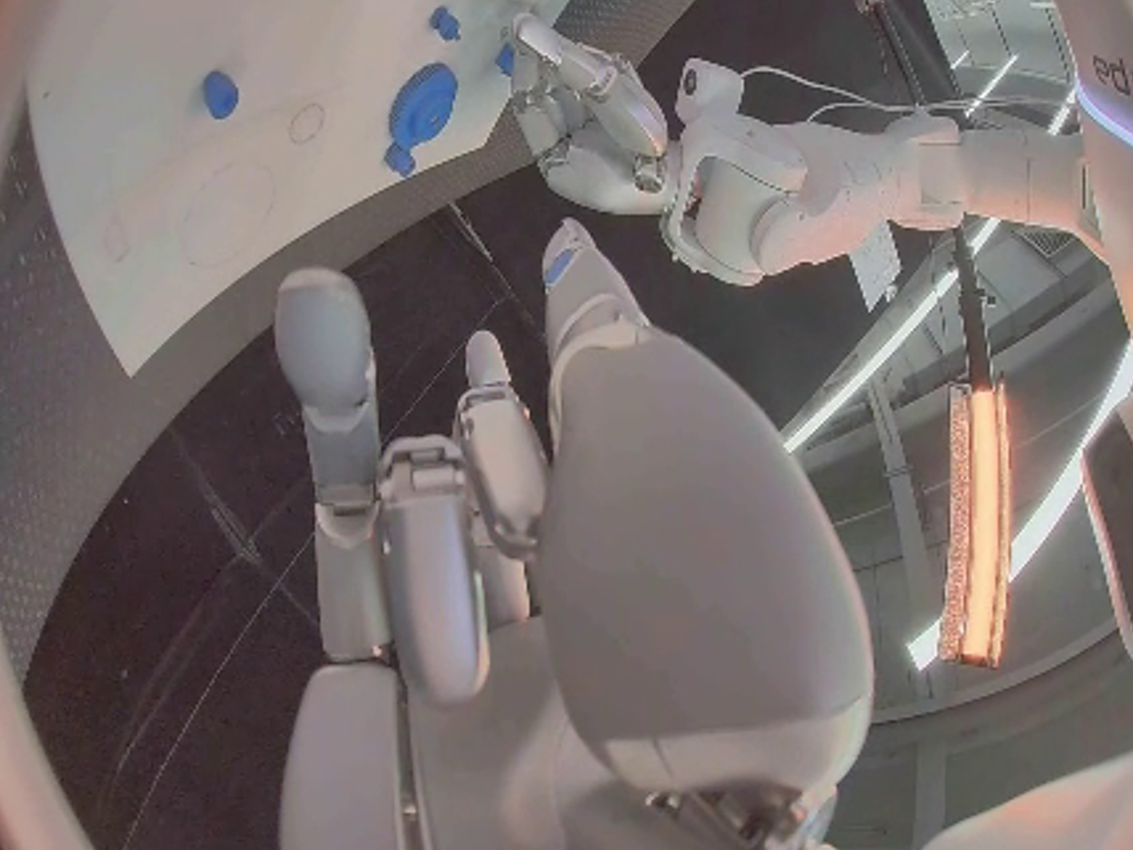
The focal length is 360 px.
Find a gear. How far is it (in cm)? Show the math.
Position in the image: (419, 112)
Opposite edges: (402, 149), (444, 66)
Span in pixels = √((444 - 402)² + (149 - 66)²) = 93 px
Physical span ≈ 6.1 cm
Depth = focal length · physical span / span in pixels = 360 · 6.1 / 93 = 23.6 cm
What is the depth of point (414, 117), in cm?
21.8
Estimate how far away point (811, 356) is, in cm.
111.7
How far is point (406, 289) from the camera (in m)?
0.879
